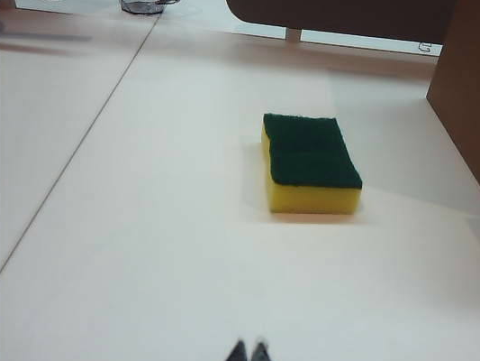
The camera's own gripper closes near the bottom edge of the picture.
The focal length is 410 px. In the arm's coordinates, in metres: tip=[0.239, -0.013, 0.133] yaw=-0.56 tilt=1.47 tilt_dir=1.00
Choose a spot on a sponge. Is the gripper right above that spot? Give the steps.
Sponge: pixel (309, 165)
Spot straight below the gripper: below the image
Error right in the image ≈ 0.028 m
Error up in the image ≈ 0.218 m
Image right, in the arm's axes = (cos(yaw), sin(yaw)) = (cos(-0.56), sin(-0.56)) = (0.847, -0.531)
Image up, in the arm's axes = (-sin(yaw), cos(yaw)) = (0.531, 0.847)
Move = error right · image right + error up · image up = 0.028 · (0.847, -0.531) + 0.218 · (0.531, 0.847) = (0.139, 0.170) m
Goal = tip + move = (0.239, -0.013) + (0.139, 0.170) = (0.378, 0.157) m
Length of the move = √(0.139² + 0.170²) = 0.220 m
Lined up (within 0.02 m)? 0.220 ≥ 0.02, so no
